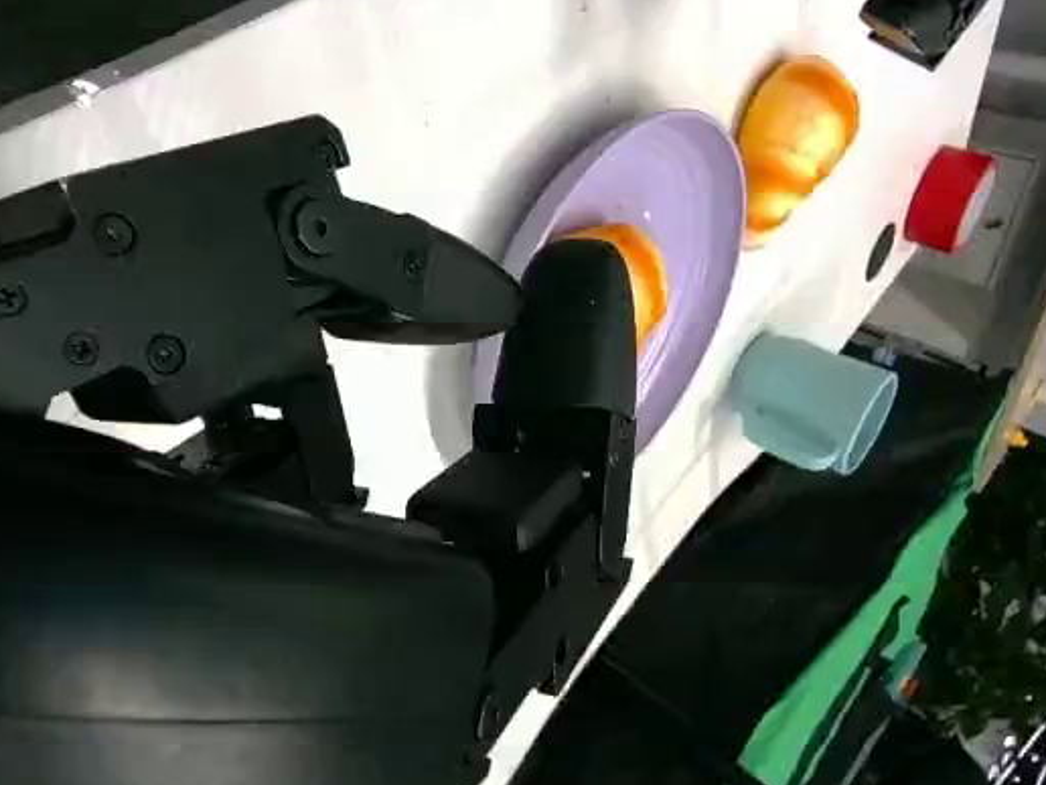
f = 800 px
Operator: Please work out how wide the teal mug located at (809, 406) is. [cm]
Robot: About 11.3 centimeters.
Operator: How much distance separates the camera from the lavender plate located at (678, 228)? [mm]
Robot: About 402 millimeters.
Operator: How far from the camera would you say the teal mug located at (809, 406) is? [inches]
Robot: About 21.3 inches.
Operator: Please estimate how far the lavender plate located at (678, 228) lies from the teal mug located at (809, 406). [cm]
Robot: About 20.5 centimeters.
